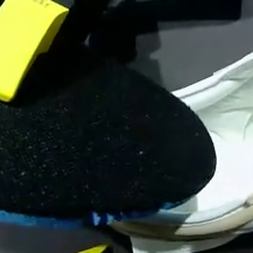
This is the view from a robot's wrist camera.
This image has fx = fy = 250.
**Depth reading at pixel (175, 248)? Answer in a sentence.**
The depth is 16.2 cm.

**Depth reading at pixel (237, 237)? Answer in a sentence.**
The depth is 16.2 cm.

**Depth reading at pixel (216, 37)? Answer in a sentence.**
The depth is 29.1 cm.

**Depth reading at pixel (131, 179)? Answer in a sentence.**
The depth is 6.9 cm.

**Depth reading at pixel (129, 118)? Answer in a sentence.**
The depth is 8.6 cm.

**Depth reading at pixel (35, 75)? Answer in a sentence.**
The depth is 8.1 cm.

